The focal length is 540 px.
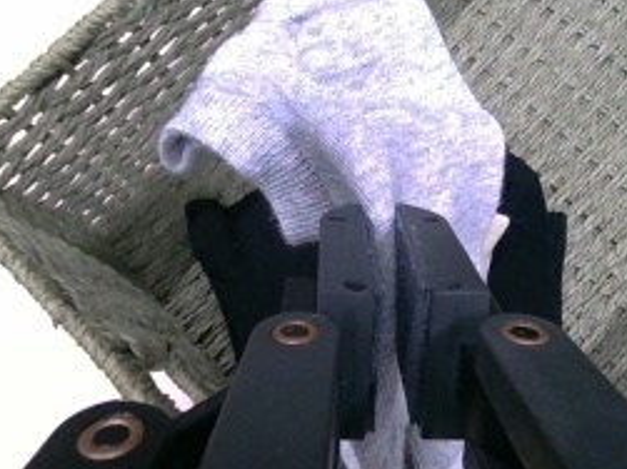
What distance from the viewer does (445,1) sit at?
0.297m

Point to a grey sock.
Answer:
(363, 116)

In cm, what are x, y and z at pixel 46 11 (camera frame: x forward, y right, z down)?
(32.0, -15.2, -12.7)

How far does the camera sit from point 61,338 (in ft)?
0.925

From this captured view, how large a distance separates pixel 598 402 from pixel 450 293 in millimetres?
27

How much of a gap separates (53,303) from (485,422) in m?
0.134

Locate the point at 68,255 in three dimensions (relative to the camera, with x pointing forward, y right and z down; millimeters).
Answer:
(209, -92, 8)

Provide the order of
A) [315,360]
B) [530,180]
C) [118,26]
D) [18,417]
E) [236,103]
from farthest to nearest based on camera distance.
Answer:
[18,417]
[530,180]
[118,26]
[236,103]
[315,360]

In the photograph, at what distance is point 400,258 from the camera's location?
105mm

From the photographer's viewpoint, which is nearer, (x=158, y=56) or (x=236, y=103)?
(x=236, y=103)

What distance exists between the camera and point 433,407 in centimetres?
8.6

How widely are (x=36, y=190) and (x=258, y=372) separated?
186mm

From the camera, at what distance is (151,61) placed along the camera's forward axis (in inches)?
8.51

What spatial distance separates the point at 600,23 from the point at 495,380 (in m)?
0.287

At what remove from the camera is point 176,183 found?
0.293 meters

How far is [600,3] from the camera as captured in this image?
29.0 centimetres

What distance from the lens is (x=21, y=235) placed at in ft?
0.603

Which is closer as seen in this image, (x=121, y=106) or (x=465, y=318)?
(x=465, y=318)
